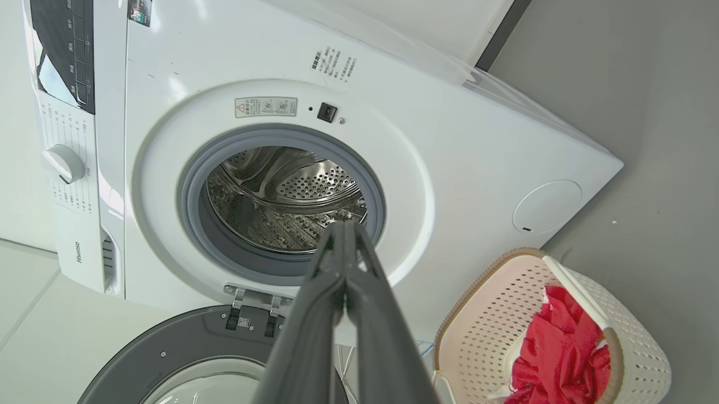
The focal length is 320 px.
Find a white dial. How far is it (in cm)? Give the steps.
Location: (63, 162)
Edges: (54, 146), (73, 181)
Span in pixels = √((73 - 54)² + (181 - 146)²) = 40 px
True span ≈ 5.3 cm
Depth = focal length · true span / span in pixels = 320 · 5.3 / 40 = 42.4 cm
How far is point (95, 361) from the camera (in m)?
1.060
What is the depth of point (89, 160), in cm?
45.5
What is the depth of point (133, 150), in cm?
43.8
